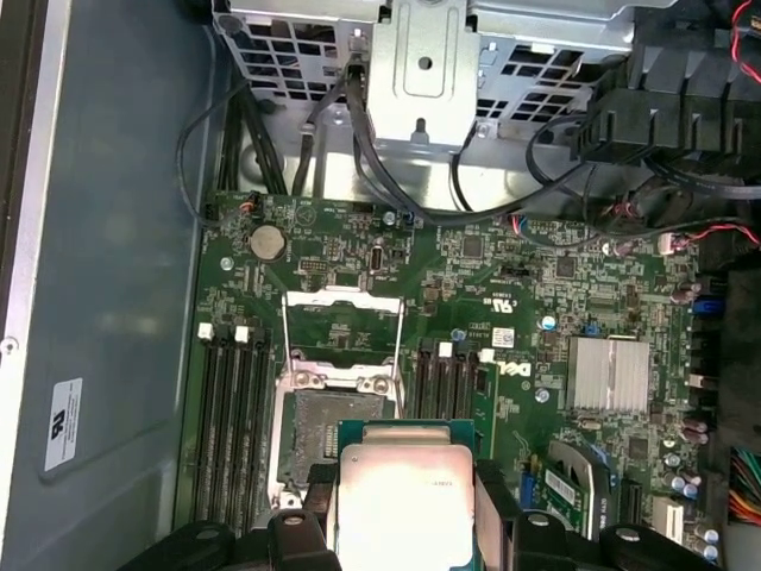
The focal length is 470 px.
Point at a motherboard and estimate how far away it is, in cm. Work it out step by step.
Pixel: (341, 309)
Edges: (189, 362), (687, 378)
Span in the image = sqrt((687 - 189)^2 + (378 - 362)^2) = 498 px
Actual span: about 30.0 cm
Distance from the camera = focal length * actual span / span in the image = 470 * 30.0 / 498 = 28.3 cm
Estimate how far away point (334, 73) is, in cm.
25.9
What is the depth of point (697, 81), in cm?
21.7
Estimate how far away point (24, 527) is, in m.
0.149
